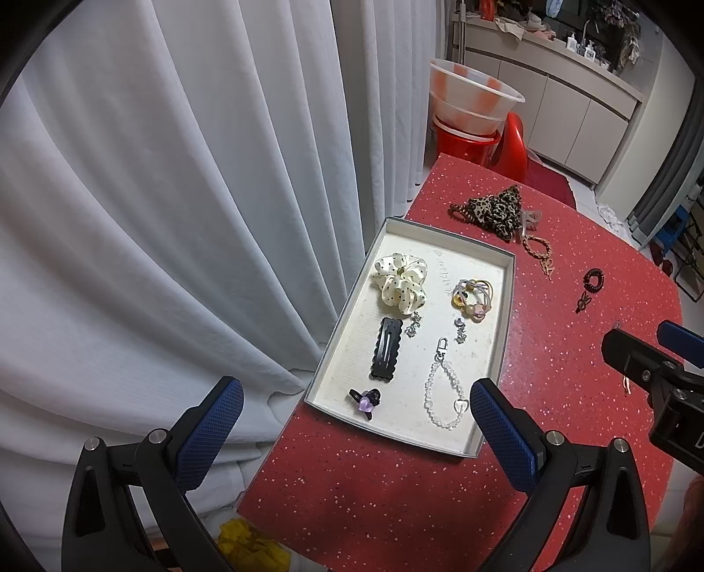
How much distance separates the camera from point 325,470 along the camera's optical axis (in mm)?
284

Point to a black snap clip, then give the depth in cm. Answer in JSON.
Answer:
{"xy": [387, 347], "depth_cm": 34.0}

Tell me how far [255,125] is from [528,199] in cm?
52.4

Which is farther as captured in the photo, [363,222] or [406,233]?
[363,222]

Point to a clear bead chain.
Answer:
(442, 396)

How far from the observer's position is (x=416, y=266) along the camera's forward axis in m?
0.37

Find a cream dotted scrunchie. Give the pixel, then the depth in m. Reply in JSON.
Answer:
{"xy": [401, 281], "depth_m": 0.322}

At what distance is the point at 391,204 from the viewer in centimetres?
89.7

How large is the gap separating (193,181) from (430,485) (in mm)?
441

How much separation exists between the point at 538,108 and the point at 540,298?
5.088 feet

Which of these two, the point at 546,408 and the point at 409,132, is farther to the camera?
the point at 409,132

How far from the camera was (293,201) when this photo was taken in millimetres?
383

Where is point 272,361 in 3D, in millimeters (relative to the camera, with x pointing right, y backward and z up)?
(-192, -606, -145)

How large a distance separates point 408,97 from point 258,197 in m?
0.64

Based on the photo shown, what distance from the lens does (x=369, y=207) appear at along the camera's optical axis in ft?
2.64

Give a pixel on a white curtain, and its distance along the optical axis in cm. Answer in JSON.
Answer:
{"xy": [176, 198], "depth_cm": 23.9}

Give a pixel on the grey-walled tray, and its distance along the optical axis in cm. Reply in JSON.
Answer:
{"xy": [348, 308], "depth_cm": 35.1}

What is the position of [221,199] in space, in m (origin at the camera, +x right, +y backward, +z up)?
(-0.152, -0.270, 0.115)

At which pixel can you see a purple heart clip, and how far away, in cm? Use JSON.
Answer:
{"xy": [365, 400], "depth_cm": 29.6}

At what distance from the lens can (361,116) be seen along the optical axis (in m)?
0.53

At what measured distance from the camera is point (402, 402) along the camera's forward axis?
312 mm

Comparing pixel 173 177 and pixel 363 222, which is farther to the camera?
pixel 363 222

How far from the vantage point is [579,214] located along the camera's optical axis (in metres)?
0.43
